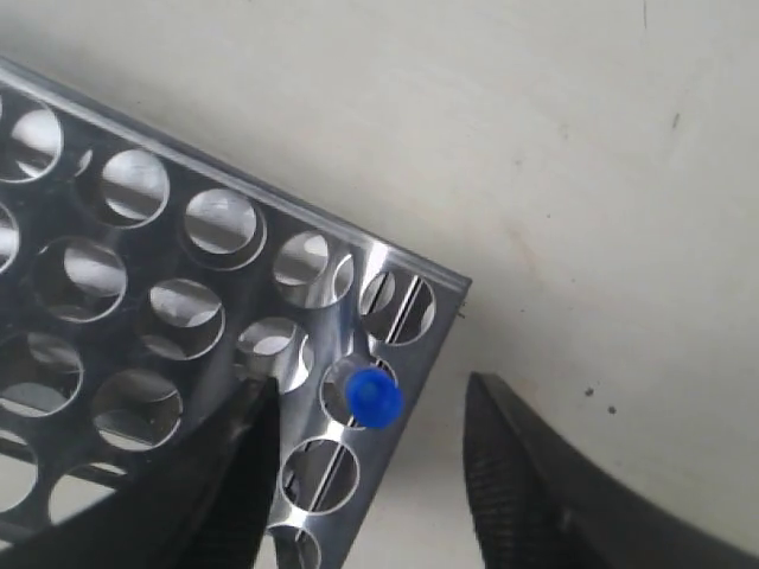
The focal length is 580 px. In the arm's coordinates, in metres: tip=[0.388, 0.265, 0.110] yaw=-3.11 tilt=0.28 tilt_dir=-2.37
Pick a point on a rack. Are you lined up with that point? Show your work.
Rack: pixel (178, 237)
Spot straight below the gripper: (364, 394)
Error right in the picture ≈ -0.042 m
Error up in the picture ≈ 0.031 m
Picture right, in the arm's axes = (cos(yaw), sin(yaw)) = (cos(-3.11), sin(-3.11)) = (-1.000, -0.032)
Picture up, in the arm's axes = (-sin(yaw), cos(yaw)) = (0.032, -1.000)
Move = error right × picture right + error up × picture up = -0.042 × (-1.000, -0.032) + 0.031 × (0.032, -1.000) = (0.043, -0.030) m
Goal = tip + move = (0.388, 0.265) + (0.043, -0.030) = (0.431, 0.235) m
Distance to move = √(0.043² + (-0.030)²) = 0.052 m
Lined up (within 0.02 m)? 0.052 ≥ 0.02, so no
